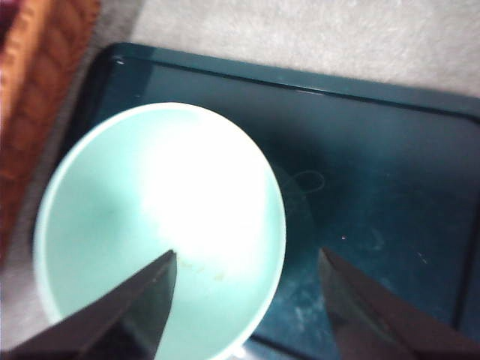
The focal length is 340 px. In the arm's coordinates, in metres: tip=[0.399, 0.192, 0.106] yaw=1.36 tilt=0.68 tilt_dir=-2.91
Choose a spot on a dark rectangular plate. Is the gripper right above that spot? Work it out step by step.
Dark rectangular plate: at (376, 161)
Spot straight below the gripper: (287, 260)
Error right in the image ≈ 0.049 m
Error up in the image ≈ 0.053 m
Image right, in the arm's axes = (cos(yaw), sin(yaw)) = (cos(1.36), sin(1.36)) = (0.209, 0.978)
Image up, in the arm's axes = (-sin(yaw), cos(yaw)) = (-0.978, 0.209)
Move = error right × image right + error up × image up = 0.049 × (0.209, 0.978) + 0.053 × (-0.978, 0.209) = (-0.042, 0.059) m
Goal = tip + move = (0.399, 0.192) + (-0.042, 0.059) = (0.357, 0.251) m
Distance to move = √((-0.042)² + 0.059²) = 0.072 m
Lined up (within 0.02 m)? 0.072 ≥ 0.02, so no
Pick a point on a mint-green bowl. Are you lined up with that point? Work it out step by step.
Mint-green bowl: at (166, 176)
Spot straight below the gripper: (287, 260)
Error right in the image ≈ -0.070 m
Error up in the image ≈ 0.048 m
Image right, in the arm's axes = (cos(yaw), sin(yaw)) = (cos(1.36), sin(1.36)) = (0.209, 0.978)
Image up, in the arm's axes = (-sin(yaw), cos(yaw)) = (-0.978, 0.209)
Move = error right × image right + error up × image up = -0.070 × (0.209, 0.978) + 0.048 × (-0.978, 0.209) = (-0.062, -0.058) m
Goal = tip + move = (0.399, 0.192) + (-0.062, -0.058) = (0.337, 0.134) m
Distance to move = √((-0.062)² + (-0.058)²) = 0.085 m
Lined up (within 0.02 m)? 0.085 ≥ 0.02, so no
